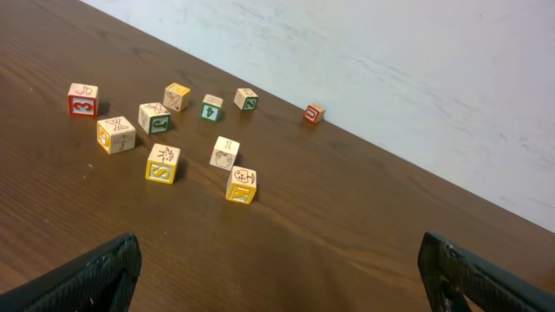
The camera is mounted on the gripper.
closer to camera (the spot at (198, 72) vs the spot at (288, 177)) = the spot at (288, 177)
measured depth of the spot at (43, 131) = 0.318m
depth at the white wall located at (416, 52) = 0.502m
